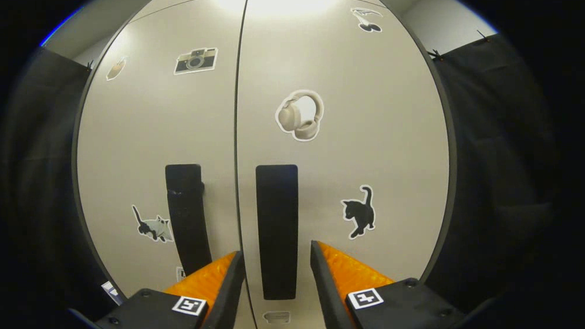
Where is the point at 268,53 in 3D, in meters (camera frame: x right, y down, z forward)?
(-0.023, -0.144, 0.177)

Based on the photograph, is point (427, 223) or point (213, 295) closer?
point (213, 295)

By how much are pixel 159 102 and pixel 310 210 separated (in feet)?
0.712

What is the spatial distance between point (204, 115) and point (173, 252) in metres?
0.185

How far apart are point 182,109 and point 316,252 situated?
0.204 m

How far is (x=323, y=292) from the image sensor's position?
3.48 inches

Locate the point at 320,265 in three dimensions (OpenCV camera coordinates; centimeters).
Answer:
(2.1, 8.1, 11.4)

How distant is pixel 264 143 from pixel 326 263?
13.0cm

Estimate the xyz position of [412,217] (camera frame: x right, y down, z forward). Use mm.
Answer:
(154, 73, 193)

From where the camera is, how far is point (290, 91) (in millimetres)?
179

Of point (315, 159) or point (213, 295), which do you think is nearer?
point (213, 295)

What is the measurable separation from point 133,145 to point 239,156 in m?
0.137

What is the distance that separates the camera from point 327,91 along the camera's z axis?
183mm

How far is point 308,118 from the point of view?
181mm

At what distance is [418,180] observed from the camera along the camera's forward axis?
193 millimetres

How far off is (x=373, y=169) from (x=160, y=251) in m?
0.274

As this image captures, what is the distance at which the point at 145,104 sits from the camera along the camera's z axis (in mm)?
163

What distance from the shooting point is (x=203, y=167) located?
17.1cm

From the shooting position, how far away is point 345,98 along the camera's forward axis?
18.5 centimetres

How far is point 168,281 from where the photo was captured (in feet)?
0.545
